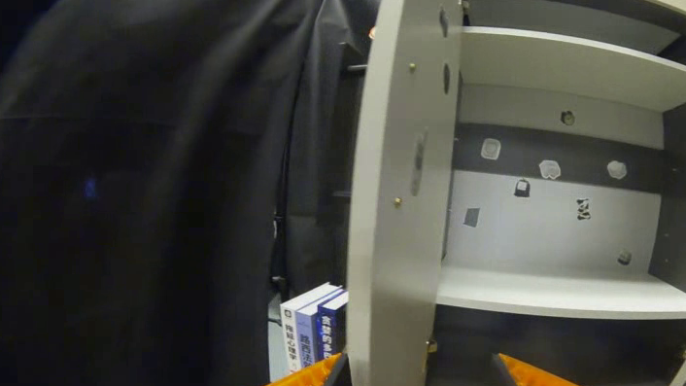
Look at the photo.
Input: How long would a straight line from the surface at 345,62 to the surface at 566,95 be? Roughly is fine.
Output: ~543 mm
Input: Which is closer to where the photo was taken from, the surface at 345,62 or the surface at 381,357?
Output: The surface at 381,357
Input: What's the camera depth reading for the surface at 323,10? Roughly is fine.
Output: ~752 mm
